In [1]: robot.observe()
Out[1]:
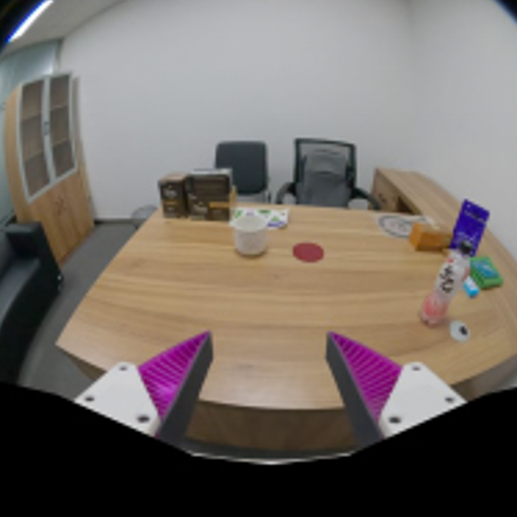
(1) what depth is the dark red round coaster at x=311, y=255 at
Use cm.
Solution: It's about 65.9 cm away.
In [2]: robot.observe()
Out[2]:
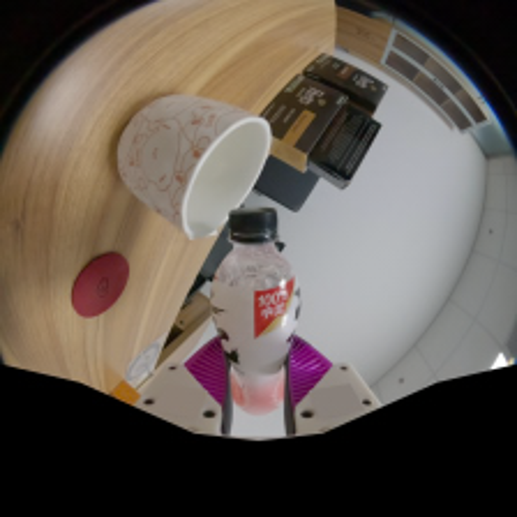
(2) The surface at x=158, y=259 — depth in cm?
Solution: I'd estimate 26.9 cm.
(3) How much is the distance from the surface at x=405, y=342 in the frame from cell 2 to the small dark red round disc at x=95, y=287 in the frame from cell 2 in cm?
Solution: Around 228.5 cm, point to point.
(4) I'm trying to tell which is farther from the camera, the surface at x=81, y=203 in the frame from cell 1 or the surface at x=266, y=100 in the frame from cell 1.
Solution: The surface at x=81, y=203 in the frame from cell 1.
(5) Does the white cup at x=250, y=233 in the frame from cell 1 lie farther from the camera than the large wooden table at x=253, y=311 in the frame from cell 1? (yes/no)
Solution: yes
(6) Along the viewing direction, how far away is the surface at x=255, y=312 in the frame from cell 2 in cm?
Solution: 9.2 cm from the camera.
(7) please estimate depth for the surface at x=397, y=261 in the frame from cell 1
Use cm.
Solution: It's about 63.0 cm away.
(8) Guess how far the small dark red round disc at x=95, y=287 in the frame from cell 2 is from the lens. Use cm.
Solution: The depth is 15.9 cm.
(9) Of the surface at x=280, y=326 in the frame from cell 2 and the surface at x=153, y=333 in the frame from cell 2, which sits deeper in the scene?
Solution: The surface at x=153, y=333 in the frame from cell 2 is deeper.
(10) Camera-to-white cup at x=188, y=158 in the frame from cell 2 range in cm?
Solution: I'd estimate 7.9 cm.
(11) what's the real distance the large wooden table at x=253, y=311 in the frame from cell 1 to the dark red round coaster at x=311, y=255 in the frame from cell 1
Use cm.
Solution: ~24.7 cm
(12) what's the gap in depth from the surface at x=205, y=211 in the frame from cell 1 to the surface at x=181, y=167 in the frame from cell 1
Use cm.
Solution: 113.5 cm more distance.
